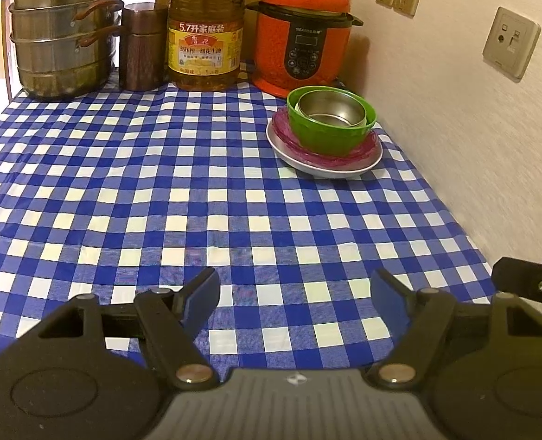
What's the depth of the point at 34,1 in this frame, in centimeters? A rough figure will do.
47 cm
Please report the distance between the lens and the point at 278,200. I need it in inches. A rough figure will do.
20 in
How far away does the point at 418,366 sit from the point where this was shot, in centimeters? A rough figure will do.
6 cm
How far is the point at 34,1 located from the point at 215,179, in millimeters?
550 mm
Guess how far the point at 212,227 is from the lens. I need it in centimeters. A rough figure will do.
45 cm
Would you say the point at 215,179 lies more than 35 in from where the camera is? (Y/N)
N
